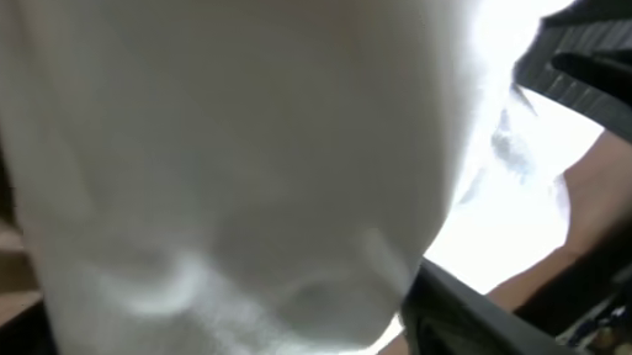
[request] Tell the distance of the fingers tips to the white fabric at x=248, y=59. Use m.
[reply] ~0.055 m
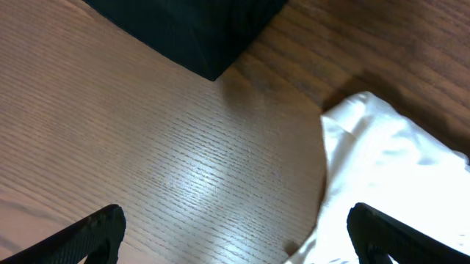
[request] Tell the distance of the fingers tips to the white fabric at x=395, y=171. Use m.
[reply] ~0.152 m
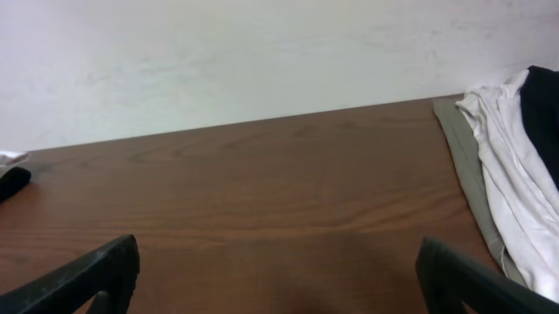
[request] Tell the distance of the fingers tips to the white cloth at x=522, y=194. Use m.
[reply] ~0.317 m
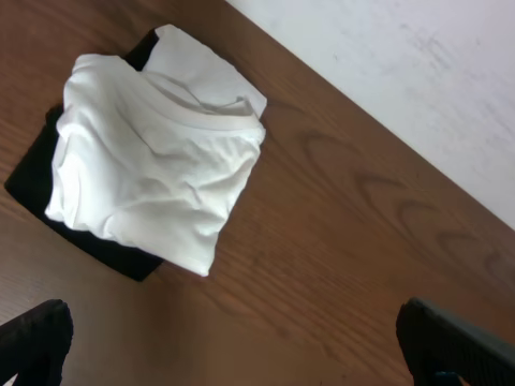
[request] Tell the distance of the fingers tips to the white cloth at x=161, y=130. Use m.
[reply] ~0.259 m
